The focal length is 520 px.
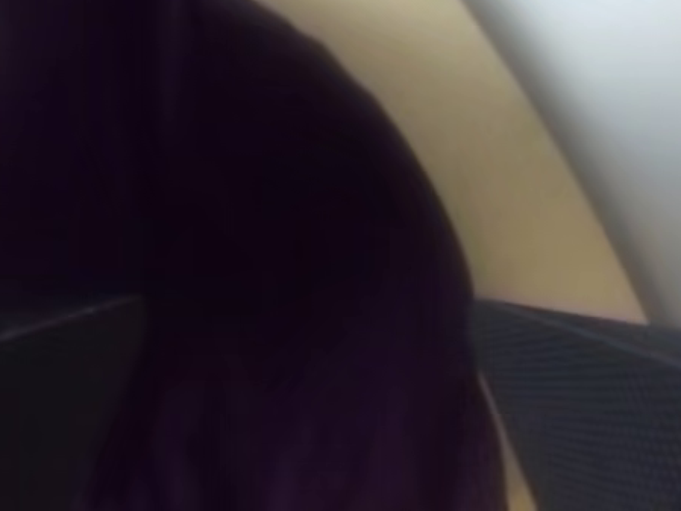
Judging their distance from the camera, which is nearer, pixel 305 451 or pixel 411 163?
pixel 305 451

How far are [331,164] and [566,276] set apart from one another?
9.45 inches

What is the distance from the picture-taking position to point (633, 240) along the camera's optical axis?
633mm

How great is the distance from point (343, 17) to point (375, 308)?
0.262 metres

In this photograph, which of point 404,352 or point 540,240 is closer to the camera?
point 404,352

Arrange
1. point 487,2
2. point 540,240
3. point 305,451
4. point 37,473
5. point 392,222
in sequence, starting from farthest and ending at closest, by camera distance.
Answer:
point 487,2
point 540,240
point 392,222
point 305,451
point 37,473

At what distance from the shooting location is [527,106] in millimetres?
464

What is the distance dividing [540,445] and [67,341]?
3.25 inches

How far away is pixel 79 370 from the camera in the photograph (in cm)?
8.1

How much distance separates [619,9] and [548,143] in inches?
8.65

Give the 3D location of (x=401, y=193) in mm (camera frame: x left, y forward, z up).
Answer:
(-42, 359, 43)

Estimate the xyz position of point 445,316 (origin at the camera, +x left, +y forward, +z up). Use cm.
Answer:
(-6.9, 33.9, -4.1)

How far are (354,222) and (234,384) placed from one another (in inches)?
4.99

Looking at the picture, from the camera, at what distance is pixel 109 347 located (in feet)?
0.303

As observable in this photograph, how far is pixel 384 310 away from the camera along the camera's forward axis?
12.83 inches

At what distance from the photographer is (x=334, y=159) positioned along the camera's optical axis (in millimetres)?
346

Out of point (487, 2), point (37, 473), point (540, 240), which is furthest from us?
point (487, 2)

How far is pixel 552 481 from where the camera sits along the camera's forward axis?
8.0 centimetres

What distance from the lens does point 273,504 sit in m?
0.280

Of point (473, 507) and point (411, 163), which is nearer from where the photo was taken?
point (473, 507)

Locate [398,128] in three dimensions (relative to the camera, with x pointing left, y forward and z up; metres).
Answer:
(-0.047, 0.411, 0.102)

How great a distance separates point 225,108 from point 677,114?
50.1 cm

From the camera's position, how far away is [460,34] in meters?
0.461
